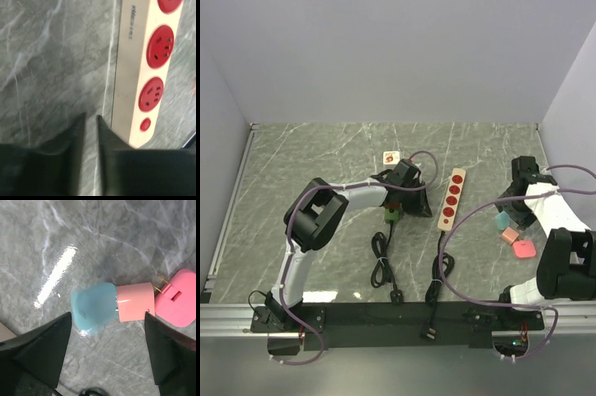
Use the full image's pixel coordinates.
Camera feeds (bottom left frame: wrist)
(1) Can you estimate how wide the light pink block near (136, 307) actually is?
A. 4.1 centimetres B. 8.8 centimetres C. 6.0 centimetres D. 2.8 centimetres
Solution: A. 4.1 centimetres
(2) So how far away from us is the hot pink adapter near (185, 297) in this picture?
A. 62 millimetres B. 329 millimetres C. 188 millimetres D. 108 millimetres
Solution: C. 188 millimetres
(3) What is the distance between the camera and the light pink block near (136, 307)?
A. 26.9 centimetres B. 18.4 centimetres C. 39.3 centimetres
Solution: B. 18.4 centimetres
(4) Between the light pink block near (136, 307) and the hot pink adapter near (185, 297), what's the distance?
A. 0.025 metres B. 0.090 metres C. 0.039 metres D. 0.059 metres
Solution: D. 0.059 metres
